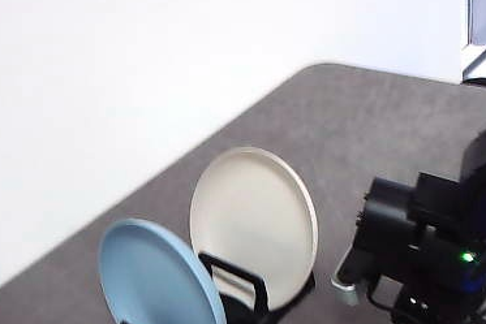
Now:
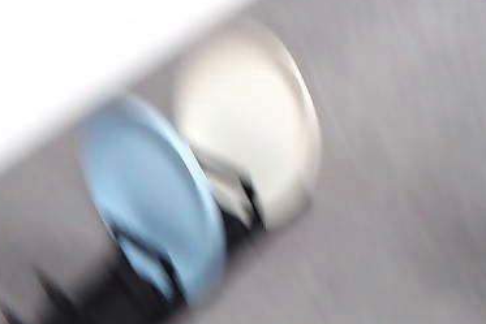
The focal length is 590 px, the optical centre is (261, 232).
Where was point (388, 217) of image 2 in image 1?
hidden
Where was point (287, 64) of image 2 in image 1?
[285, 166]
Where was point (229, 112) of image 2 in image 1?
[234, 212]
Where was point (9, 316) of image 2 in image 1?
out of view
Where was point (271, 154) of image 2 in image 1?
[275, 250]
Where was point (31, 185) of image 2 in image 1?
[46, 289]
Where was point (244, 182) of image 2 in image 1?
[249, 279]
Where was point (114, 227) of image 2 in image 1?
out of view
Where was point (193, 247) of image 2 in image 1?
out of view
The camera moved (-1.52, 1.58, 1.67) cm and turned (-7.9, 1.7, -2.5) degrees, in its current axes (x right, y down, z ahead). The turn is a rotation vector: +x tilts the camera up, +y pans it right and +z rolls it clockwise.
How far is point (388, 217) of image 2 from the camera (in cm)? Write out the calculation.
In image 1: hidden, so can't triangulate
Depth by eye ≈ 71.1 cm
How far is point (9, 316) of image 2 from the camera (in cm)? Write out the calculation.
In image 1: out of view, so can't triangulate
Depth by eye ≈ 60.0 cm
